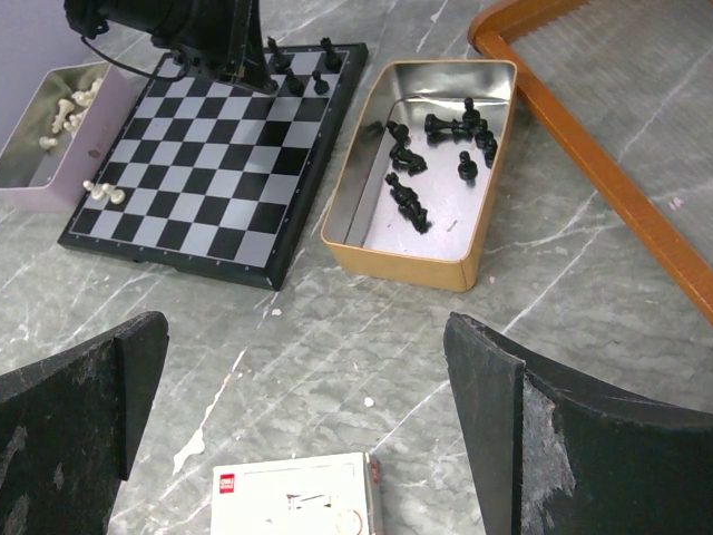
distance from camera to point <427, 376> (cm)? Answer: 35.7 cm
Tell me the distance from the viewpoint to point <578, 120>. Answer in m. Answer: 0.416 m
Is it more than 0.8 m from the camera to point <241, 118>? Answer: no
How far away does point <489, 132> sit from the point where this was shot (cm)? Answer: 42.3 cm
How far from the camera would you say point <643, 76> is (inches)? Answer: 16.5 in
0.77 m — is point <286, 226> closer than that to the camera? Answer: yes
